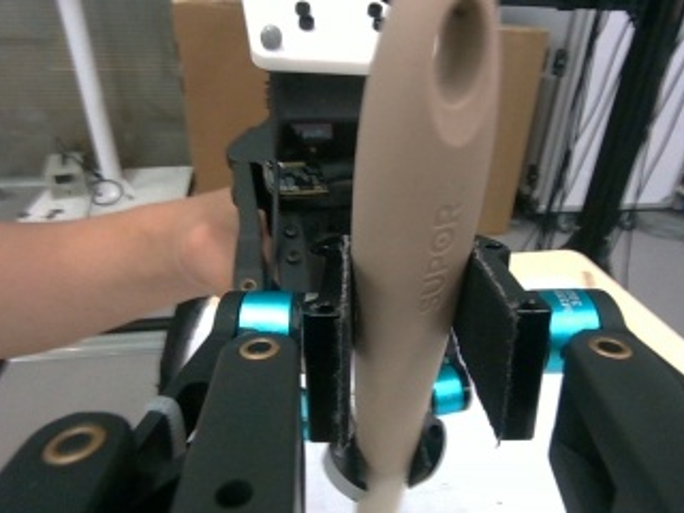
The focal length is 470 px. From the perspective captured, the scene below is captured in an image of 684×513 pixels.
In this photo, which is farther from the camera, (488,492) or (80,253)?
(488,492)

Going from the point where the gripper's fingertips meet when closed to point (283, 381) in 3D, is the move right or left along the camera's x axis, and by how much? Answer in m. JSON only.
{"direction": "left", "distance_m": 0.020}

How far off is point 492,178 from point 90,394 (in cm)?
167.8

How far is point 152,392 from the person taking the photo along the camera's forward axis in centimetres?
132.8

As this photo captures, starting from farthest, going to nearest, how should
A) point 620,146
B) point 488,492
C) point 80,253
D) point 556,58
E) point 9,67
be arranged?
point 9,67
point 556,58
point 620,146
point 488,492
point 80,253

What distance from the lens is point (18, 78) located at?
2.050 m

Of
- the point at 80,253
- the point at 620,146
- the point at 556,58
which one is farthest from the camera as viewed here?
the point at 556,58

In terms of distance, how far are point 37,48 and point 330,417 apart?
2.495 m

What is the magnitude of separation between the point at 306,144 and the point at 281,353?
11.8 centimetres

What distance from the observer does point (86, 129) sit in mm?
2188

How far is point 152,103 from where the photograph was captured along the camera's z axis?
2286mm

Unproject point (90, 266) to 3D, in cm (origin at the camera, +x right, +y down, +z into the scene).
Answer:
(-14.7, 0.6, 27.7)

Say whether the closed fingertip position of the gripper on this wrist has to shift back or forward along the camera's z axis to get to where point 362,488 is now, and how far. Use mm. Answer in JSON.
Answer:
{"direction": "forward", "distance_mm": 21}

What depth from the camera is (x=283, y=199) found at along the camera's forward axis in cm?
16.7

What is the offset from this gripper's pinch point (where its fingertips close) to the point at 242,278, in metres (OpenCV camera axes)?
(-0.044, 0.001, 0.037)

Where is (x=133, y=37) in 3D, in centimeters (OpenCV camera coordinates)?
(-94.3, -99.5, 212.3)

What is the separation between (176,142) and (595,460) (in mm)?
2569

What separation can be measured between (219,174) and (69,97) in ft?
2.813

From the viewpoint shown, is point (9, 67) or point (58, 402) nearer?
point (58, 402)

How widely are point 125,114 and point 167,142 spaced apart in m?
0.227

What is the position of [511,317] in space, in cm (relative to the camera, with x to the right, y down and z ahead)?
(2.6, 0.9, 7.1)

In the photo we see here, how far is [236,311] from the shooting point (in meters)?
0.078

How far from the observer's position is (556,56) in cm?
188.8

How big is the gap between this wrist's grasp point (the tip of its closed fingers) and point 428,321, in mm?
23

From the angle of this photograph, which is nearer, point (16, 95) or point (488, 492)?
point (488, 492)

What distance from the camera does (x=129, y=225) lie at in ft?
0.874

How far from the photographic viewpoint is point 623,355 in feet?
0.202
